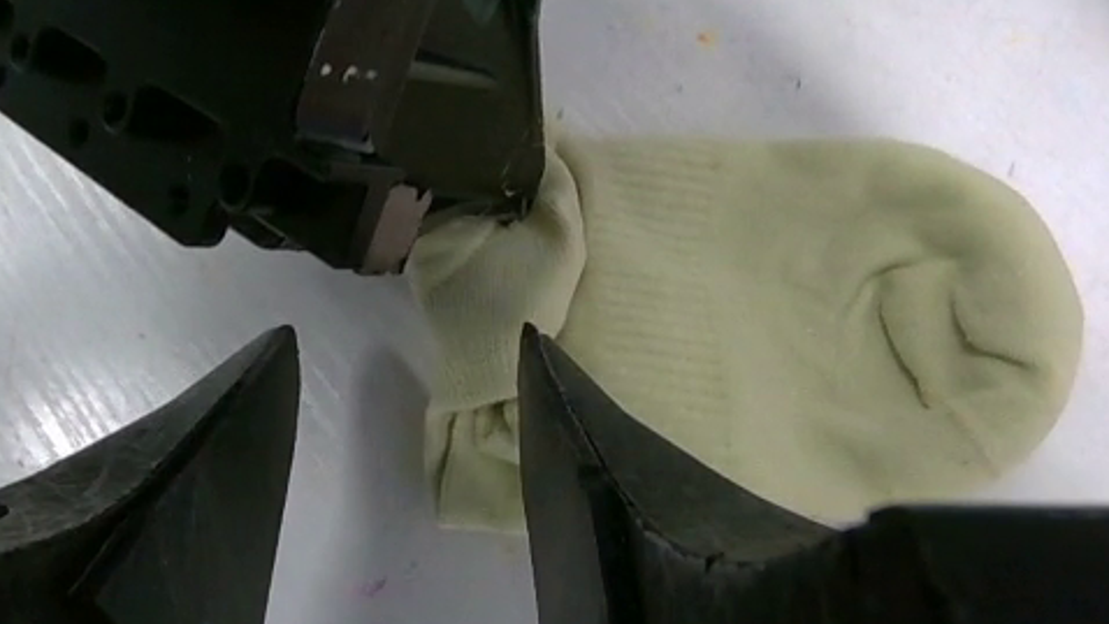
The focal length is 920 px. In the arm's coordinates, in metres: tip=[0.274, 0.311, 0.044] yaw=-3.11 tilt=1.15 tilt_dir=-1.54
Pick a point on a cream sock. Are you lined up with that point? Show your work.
Cream sock: at (843, 321)
Spot straight below the gripper: (404, 354)
Offset right in the image ≈ 0.084 m
Offset up in the image ≈ 0.010 m
Image right, in the arm's axes = (cos(yaw), sin(yaw)) = (cos(-3.11), sin(-3.11)) = (-1.000, -0.032)
Image up, in the arm's axes = (-sin(yaw), cos(yaw)) = (0.032, -1.000)
Move = offset right × image right + offset up × image up = 0.084 × (-1.000, -0.032) + 0.010 × (0.032, -1.000) = (-0.084, -0.013) m
New position = tip + move = (0.274, 0.311) + (-0.084, -0.013) = (0.190, 0.298) m
Length of the move = √((-0.084)² + (-0.013)²) = 0.085 m
Lined up (within 0.02 m)? 0.085 ≥ 0.02, so no
